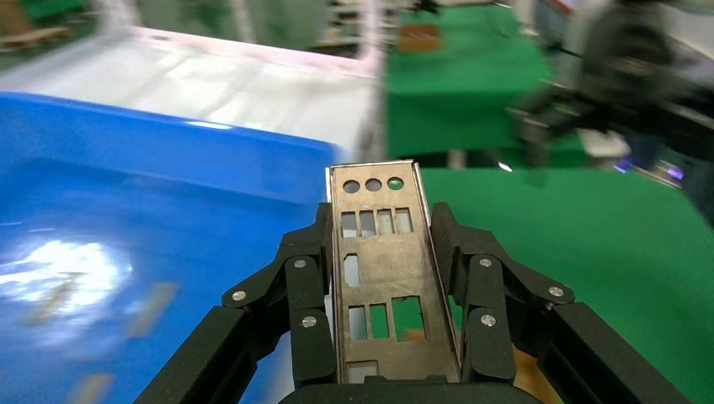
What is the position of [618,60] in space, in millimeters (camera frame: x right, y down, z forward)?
(187, -105, 260)

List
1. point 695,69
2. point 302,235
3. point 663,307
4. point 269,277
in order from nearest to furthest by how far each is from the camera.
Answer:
point 269,277
point 302,235
point 695,69
point 663,307

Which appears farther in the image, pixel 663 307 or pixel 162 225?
pixel 663 307

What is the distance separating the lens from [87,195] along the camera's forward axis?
0.361 m

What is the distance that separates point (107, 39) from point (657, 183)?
1104mm

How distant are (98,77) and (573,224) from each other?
2.825 ft

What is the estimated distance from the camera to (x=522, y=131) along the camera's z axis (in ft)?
0.924

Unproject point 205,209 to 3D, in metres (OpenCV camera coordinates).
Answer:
(-0.151, 0.003, 0.363)

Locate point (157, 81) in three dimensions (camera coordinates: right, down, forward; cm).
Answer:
(-32.1, -20.2, 58.4)

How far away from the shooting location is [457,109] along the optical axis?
1.252 meters

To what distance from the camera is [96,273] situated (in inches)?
11.61

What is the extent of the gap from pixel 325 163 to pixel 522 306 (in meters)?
0.261

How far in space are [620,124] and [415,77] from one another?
111.3cm

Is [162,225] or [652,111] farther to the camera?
[162,225]

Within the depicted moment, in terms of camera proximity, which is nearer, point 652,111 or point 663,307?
point 652,111

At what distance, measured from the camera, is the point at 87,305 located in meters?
0.273

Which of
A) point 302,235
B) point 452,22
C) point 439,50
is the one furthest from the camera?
point 452,22

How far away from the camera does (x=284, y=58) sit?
644 mm

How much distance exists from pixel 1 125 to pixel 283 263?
1.407ft

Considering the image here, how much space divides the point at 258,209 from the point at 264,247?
5.2 centimetres

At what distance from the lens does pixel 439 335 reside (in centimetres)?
14.2

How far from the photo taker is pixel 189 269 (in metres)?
0.306

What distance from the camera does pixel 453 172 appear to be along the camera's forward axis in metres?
0.843
